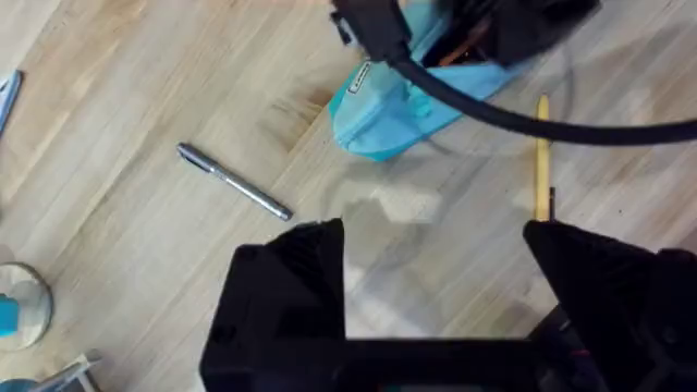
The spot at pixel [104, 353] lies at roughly 17.7 in from the camera.
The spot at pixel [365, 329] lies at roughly 15.6 in from the camera.
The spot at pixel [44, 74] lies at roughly 17.9 in from the camera.
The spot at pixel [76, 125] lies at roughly 17.7 in from the camera.
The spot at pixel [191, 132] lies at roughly 16.7 in from the camera.
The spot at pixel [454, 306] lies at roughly 14.9 in from the camera.
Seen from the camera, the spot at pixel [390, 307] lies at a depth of 15.4 in.
